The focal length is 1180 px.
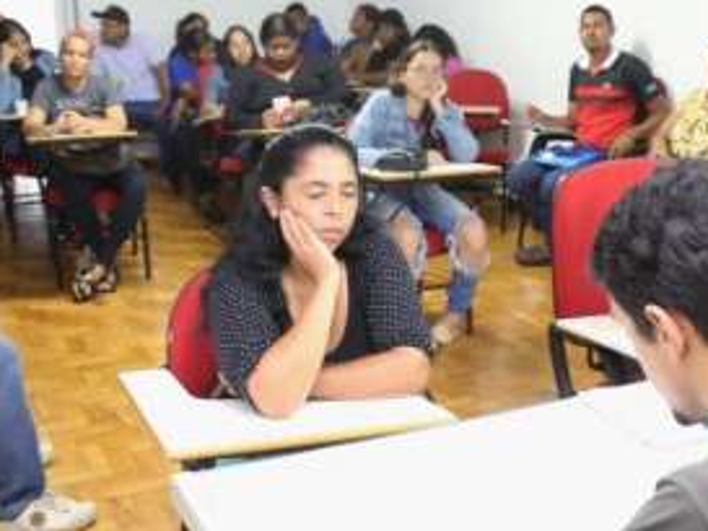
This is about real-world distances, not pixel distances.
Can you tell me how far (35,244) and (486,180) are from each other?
3126mm

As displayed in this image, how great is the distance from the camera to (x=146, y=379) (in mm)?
2377

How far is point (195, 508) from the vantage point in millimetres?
1771

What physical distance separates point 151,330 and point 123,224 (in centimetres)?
102

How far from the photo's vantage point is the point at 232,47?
8284mm

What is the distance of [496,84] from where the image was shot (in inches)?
302

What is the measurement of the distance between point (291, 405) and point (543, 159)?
4.33m

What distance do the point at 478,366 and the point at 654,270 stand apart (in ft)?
11.5

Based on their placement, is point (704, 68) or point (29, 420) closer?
point (29, 420)

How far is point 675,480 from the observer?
1.03m

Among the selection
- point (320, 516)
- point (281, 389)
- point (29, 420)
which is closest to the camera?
point (320, 516)

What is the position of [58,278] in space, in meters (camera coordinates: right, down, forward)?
(-1.47, 0.06, 6.03)

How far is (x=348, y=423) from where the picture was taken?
214 cm

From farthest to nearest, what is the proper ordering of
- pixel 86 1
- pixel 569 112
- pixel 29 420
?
pixel 86 1
pixel 569 112
pixel 29 420

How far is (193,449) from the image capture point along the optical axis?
2029 mm

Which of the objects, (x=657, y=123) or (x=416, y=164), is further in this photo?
(x=657, y=123)

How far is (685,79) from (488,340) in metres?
2.16

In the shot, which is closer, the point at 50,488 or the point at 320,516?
the point at 320,516

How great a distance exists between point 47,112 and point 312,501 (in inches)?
193

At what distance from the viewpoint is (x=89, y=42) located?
252 inches

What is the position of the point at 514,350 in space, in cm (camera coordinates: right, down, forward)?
(66, 35, 477)

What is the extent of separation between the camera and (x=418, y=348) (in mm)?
2419

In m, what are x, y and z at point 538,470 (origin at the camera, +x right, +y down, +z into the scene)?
(0.29, 0.32, 1.84)
